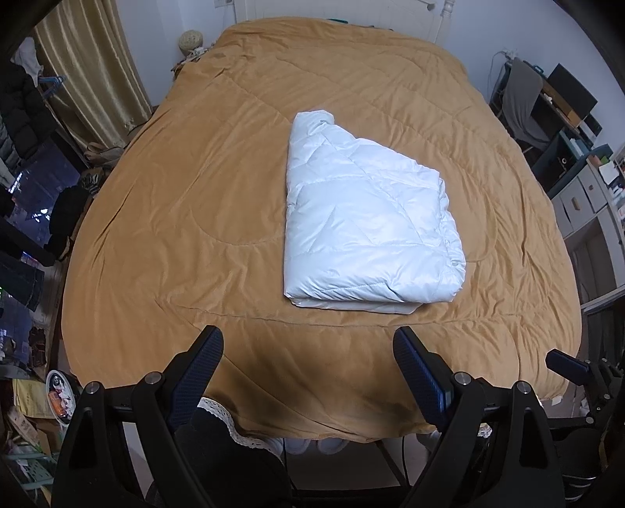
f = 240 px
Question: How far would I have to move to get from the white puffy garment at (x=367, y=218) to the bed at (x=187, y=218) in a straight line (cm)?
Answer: 37.2 cm

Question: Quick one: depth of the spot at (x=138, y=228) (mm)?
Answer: 461 mm

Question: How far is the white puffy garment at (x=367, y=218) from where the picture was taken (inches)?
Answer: 14.0 in

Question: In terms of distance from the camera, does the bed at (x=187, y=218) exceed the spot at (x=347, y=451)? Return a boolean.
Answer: false

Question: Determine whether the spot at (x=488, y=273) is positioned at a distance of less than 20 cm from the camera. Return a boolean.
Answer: false

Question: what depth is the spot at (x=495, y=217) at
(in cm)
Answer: 49.4 cm

